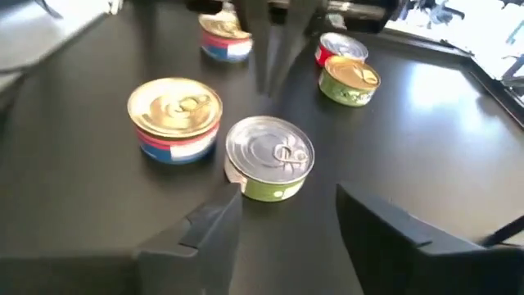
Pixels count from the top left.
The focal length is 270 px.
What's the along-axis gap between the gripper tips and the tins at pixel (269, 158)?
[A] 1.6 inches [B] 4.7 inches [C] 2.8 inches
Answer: [B]
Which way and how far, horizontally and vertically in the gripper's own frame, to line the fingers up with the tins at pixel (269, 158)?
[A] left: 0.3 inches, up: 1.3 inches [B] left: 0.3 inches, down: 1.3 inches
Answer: [B]
